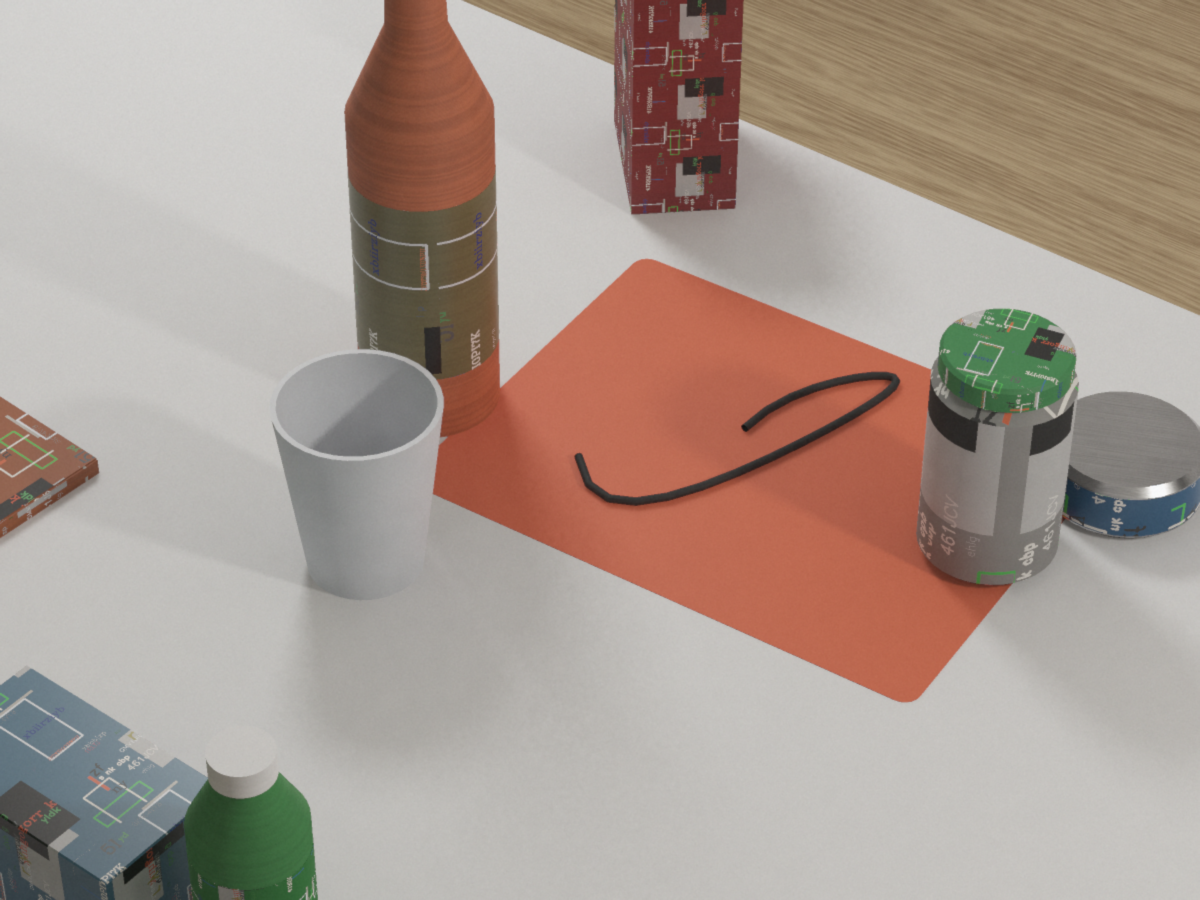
Now find how far the spot at <296, 892> is from the cup near <360, 496>. Reply in plain English.
About 0.25 metres.
Camera-wise, the can near <1132, 466> or the bottle near <249, 825>, which is closer? Reply in plain English.
Going with the bottle.
From the viewpoint of this shot, is the cup near <360, 496> under 0.9 metres away?
Nope
How much farther from the viewer is the spot at <939, 314> than the jar near <997, 446>? Reply in plain English.
Approximately 0.24 metres.
the camera and the spot at <1185, 211> more than 6 metres apart?
Nope
